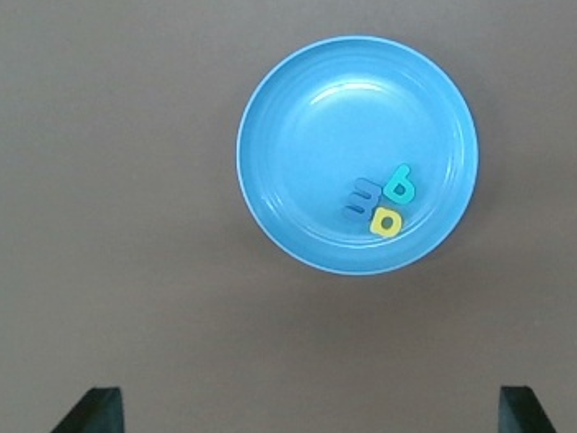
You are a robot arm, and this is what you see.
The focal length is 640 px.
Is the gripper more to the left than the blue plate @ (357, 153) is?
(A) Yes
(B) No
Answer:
(A)
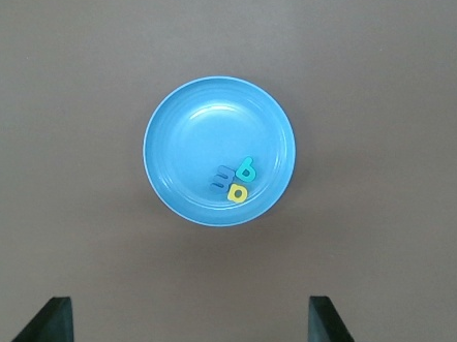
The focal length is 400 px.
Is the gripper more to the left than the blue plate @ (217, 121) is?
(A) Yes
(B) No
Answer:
(A)
